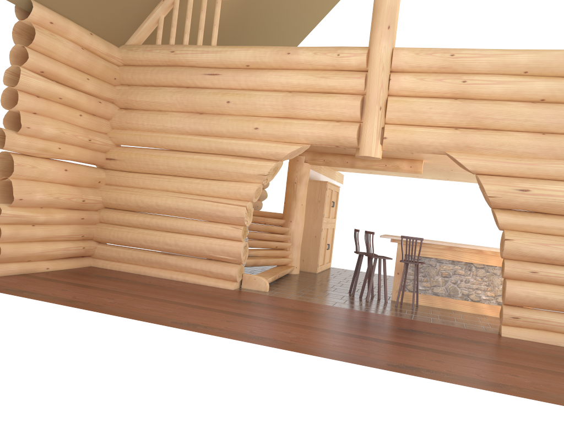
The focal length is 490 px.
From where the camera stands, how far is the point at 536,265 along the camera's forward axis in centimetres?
750

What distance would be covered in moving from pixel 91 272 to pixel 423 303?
6.33 m

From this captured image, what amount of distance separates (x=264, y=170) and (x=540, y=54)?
4.82 m

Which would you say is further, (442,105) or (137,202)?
(137,202)

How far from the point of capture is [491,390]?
485 cm

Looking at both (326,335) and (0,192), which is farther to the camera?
(0,192)

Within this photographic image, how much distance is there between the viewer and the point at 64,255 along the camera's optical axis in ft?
29.5

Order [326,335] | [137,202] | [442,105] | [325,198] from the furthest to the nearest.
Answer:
1. [325,198]
2. [137,202]
3. [442,105]
4. [326,335]

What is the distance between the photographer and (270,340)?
227 inches

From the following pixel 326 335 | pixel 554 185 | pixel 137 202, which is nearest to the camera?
pixel 326 335

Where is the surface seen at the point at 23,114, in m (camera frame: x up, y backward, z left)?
(1.53, -7.74, 4.10)

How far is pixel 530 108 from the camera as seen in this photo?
24.8 ft

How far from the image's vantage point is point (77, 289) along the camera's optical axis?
24.2ft

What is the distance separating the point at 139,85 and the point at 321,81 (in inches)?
148

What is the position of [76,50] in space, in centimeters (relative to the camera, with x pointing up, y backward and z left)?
(282, -856, 360)

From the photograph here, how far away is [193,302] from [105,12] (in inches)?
217

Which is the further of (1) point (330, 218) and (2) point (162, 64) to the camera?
(1) point (330, 218)

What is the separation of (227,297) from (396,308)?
3094mm

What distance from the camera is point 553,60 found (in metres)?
7.50

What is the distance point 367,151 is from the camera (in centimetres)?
815

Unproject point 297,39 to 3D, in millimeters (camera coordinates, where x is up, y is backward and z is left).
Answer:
(5181, -14701, -456)

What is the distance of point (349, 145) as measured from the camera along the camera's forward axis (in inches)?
333

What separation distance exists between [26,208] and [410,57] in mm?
6825
